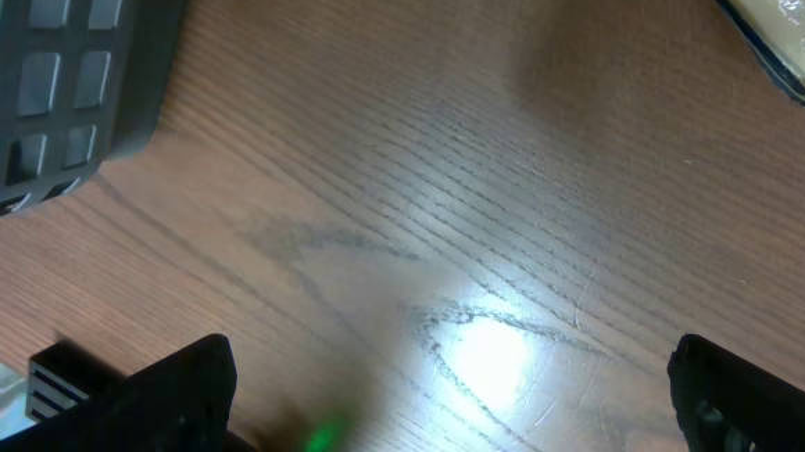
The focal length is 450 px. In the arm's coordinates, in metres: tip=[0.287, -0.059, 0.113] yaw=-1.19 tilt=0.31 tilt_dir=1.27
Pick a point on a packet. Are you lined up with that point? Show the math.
Packet: at (802, 0)
Going straight down, the gripper lands at: (509, 207)
Offset right in the picture ≈ 0.088 m
Offset up in the picture ≈ 0.082 m
Picture right, in the arm's axes = (cos(yaw), sin(yaw)) = (cos(-1.19), sin(-1.19)) = (0.372, -0.928)
Picture up, in the arm's axes = (-sin(yaw), cos(yaw)) = (0.928, 0.372)
Move = offset right × picture right + offset up × picture up = 0.088 × (0.372, -0.928) + 0.082 × (0.928, 0.372) = (0.109, -0.051) m
New position = tip + move = (0.287, -0.059) + (0.109, -0.051) = (0.396, -0.110) m
Length of the move = √(0.109² + (-0.051)²) = 0.120 m
Lined up (within 0.02 m)? 0.120 ≥ 0.02, so no
